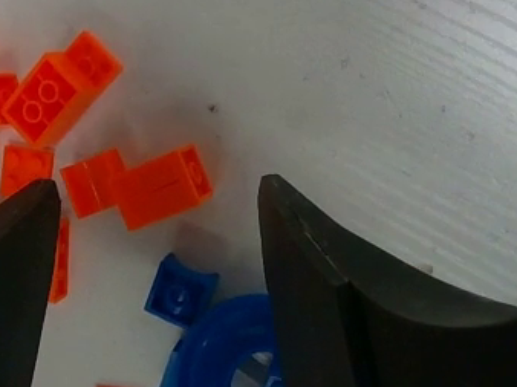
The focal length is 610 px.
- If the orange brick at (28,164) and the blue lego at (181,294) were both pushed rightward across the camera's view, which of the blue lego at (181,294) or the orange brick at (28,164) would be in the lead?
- The blue lego.
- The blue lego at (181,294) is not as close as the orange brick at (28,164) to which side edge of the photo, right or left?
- Left.
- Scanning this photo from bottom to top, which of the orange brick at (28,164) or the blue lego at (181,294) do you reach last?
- The orange brick.
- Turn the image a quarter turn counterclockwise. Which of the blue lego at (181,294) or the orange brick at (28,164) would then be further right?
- The blue lego.
